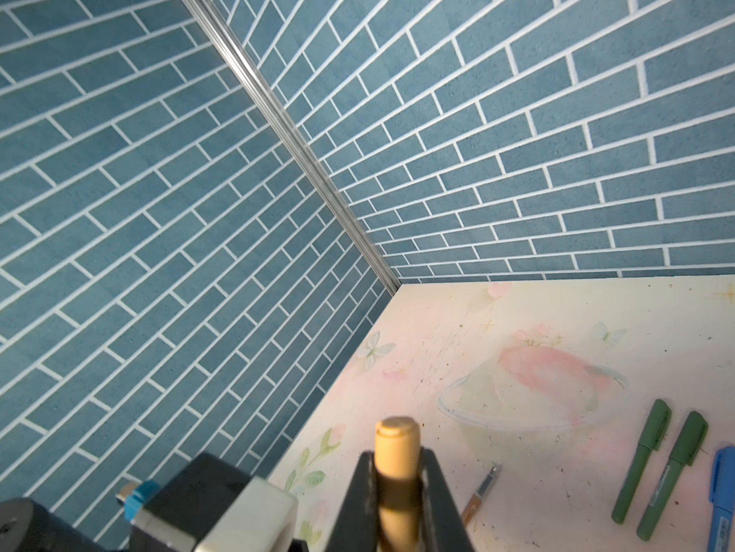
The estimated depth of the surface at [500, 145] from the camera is 477 mm.
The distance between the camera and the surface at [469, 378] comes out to 521 mm.
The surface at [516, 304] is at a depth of 577 mm.
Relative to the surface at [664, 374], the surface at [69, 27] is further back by 203 mm.
